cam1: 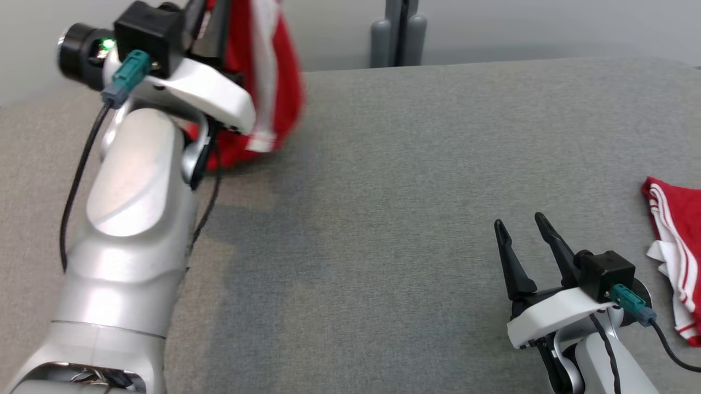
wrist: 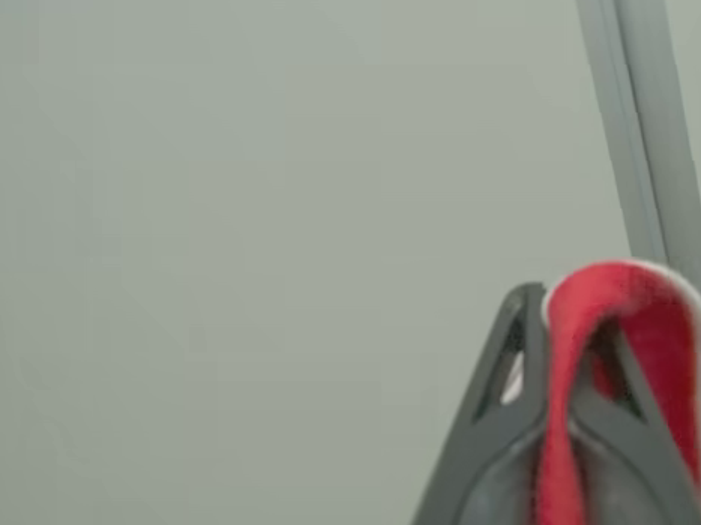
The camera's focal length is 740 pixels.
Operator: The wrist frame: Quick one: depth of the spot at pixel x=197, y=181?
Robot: The depth is 52 cm.
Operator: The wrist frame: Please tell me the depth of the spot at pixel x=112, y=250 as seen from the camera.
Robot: Approximately 53 cm.
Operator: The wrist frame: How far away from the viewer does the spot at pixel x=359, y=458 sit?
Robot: 55 cm from the camera.
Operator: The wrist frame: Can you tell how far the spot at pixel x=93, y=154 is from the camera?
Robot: I'd estimate 52 cm.
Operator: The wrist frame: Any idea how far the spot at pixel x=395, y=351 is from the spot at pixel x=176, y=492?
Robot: Straight line: 17 cm.
